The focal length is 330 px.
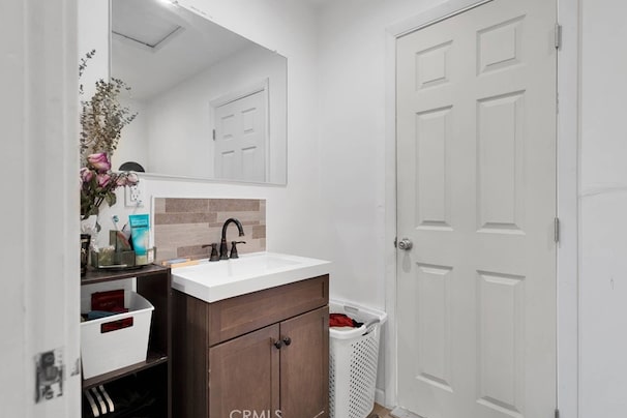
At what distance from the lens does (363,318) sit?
6.47ft

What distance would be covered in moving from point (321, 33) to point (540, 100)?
1.46 metres

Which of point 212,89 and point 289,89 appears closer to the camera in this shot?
point 212,89

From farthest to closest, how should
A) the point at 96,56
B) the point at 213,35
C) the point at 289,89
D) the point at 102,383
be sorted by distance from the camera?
the point at 289,89 > the point at 213,35 > the point at 96,56 > the point at 102,383

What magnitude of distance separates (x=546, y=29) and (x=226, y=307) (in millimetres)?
1766

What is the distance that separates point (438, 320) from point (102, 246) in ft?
5.31

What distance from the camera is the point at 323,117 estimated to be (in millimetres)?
2238

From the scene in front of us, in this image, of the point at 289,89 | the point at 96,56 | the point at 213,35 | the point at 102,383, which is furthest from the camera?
the point at 289,89

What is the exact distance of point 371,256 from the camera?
78.8 inches

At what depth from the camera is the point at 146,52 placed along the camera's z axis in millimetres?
1474

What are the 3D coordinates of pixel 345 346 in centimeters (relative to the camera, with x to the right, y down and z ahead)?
(16, 70, 167)

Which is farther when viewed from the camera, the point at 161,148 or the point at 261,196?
the point at 261,196

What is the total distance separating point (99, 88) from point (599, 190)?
6.62 feet

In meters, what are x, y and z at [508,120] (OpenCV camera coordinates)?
(0.91, -0.41, 1.51)

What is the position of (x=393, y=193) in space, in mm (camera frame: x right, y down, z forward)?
(466, -87, 1893)

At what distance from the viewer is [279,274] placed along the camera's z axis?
136 cm

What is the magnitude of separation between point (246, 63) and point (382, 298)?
1571 mm

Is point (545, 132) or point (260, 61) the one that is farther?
point (260, 61)

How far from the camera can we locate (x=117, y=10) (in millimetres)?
1359

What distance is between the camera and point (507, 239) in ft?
5.02

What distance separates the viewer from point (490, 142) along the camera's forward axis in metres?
1.56

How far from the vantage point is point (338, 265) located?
7.10ft

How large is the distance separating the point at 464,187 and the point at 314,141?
1.04 meters
